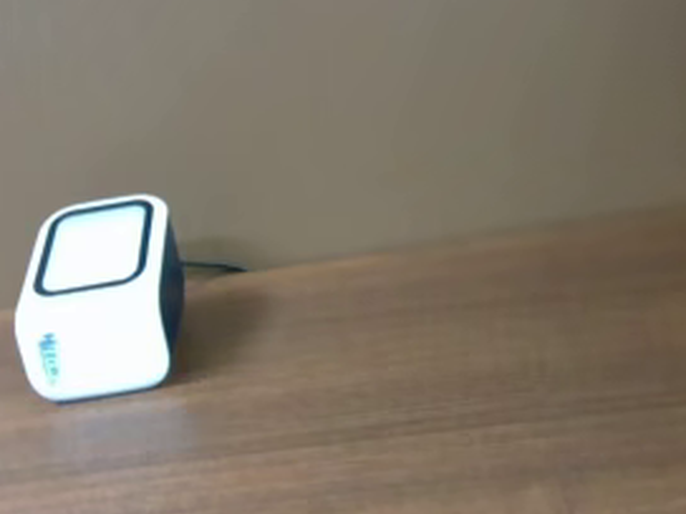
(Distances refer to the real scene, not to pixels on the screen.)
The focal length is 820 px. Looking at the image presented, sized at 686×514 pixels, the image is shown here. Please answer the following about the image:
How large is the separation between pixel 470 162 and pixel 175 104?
220mm

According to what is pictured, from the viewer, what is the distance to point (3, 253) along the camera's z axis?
2.119 feet

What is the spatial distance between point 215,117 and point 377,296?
0.175m

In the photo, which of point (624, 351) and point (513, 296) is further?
point (513, 296)

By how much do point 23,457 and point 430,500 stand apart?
0.237 metres

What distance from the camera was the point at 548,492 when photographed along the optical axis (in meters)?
0.367

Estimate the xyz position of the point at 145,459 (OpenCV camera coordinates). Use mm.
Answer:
(-106, 109, 445)

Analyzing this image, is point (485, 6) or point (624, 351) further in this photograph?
point (485, 6)

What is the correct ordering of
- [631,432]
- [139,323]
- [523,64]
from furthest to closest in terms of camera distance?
[523,64], [139,323], [631,432]

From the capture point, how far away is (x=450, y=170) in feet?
2.007

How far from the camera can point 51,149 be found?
2.005 feet

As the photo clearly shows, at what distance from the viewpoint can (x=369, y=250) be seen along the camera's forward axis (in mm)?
641

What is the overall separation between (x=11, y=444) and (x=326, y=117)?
0.985 feet

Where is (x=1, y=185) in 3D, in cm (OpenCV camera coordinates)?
(-25.5, -5.4, 62.3)

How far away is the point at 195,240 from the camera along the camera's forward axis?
64.0 centimetres

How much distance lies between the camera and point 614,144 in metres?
0.601

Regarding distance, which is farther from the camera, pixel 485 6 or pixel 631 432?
pixel 485 6

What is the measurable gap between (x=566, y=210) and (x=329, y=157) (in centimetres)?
18.6

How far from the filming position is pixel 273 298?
595 millimetres

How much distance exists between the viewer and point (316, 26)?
22.45 inches

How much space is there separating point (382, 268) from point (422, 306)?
6.9 cm

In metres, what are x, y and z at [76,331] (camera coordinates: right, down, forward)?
(-0.157, 0.044, 0.493)

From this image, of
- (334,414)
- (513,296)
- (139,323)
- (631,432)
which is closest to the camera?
(631,432)
